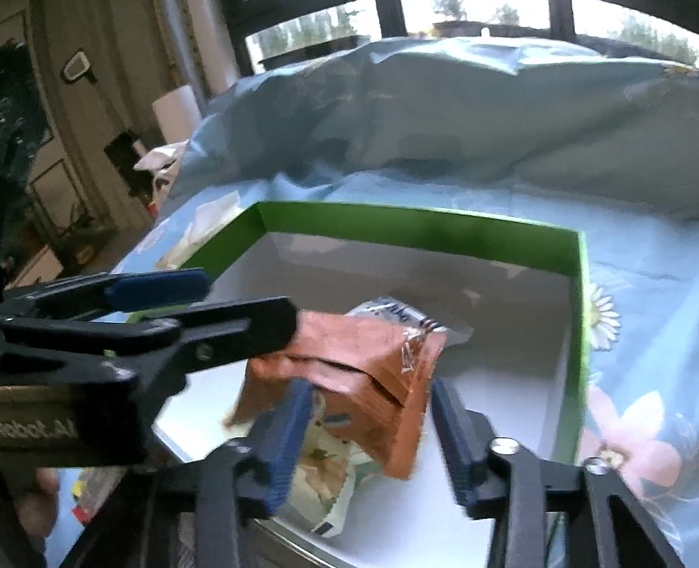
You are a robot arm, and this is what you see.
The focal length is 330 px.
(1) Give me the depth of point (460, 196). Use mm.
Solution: The depth is 353 mm.
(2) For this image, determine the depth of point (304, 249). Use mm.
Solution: The camera is 299 mm from point (304, 249).
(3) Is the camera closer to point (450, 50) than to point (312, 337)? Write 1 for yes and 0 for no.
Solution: 0
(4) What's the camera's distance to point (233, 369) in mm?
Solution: It's about 234 mm away.
